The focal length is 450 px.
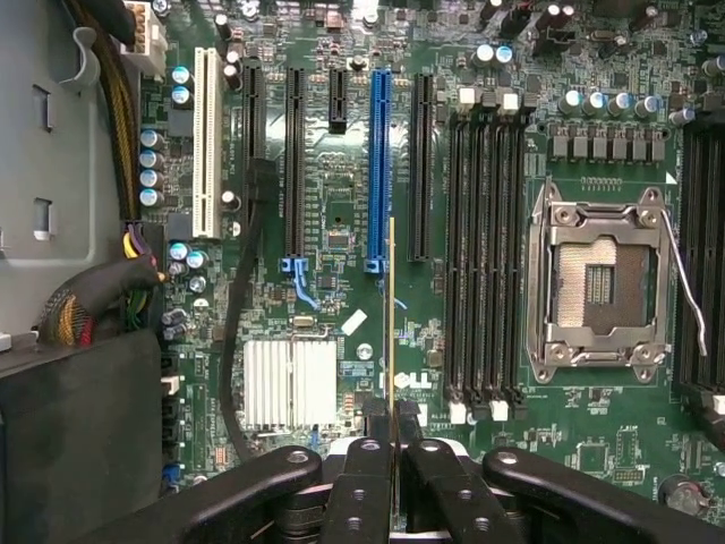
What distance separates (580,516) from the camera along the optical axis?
85 millimetres

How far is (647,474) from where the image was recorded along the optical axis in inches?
9.34

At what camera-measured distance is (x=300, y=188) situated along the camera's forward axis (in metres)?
0.215

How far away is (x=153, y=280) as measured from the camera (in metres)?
0.165

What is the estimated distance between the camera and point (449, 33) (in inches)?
8.70

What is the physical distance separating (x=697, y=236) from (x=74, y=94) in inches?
11.71

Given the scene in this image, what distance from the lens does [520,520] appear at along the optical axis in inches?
3.77

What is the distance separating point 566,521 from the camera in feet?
0.289

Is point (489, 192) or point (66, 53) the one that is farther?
point (489, 192)

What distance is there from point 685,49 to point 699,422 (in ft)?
0.640

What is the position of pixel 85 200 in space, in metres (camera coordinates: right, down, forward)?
(-0.113, -0.032, 0.181)

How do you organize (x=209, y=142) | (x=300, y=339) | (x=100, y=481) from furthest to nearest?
(x=300, y=339) → (x=209, y=142) → (x=100, y=481)

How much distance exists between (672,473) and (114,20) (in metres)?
0.335

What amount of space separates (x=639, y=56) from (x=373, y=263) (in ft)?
0.578

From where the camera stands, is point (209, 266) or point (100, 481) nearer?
point (100, 481)

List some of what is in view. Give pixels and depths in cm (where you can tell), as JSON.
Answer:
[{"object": "ram", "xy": [392, 329]}, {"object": "empty CPU socket", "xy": [602, 285], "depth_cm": 22.9}]

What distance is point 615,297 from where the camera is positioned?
229mm

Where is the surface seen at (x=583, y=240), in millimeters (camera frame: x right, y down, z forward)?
(112, -18, 223)
